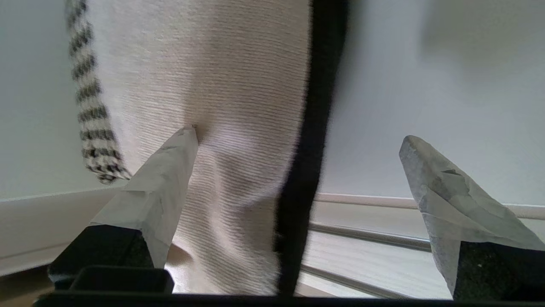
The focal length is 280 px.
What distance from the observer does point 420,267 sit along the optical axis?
17.8cm

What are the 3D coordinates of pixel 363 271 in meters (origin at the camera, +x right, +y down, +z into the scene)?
(0.070, 0.091, 0.209)

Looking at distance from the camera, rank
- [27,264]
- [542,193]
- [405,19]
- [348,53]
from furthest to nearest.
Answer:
1. [27,264]
2. [348,53]
3. [405,19]
4. [542,193]

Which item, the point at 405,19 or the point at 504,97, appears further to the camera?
the point at 405,19

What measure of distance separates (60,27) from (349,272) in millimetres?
570

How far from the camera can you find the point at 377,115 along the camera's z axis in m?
0.188

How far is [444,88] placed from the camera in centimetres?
15.8

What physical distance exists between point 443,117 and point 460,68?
28mm

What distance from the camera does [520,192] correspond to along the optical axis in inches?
5.49

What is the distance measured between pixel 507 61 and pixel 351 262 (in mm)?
164

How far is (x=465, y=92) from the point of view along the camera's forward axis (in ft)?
0.495

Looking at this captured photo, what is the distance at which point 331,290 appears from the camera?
9.21 inches

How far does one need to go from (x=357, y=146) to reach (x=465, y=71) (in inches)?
3.11

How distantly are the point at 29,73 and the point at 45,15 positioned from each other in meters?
0.098

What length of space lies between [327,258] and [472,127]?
0.148 meters

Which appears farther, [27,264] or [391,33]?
[27,264]

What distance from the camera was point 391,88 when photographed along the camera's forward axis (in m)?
0.179

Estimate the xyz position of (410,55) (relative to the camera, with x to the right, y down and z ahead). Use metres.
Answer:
(0.085, -0.061, 0.168)

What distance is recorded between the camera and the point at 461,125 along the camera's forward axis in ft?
0.503

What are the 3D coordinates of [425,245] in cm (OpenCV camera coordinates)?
(9.9, 5.9, 17.5)

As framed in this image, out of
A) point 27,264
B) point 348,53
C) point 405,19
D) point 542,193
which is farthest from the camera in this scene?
point 27,264

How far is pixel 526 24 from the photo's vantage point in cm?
13.0

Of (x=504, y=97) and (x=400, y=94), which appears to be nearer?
(x=504, y=97)
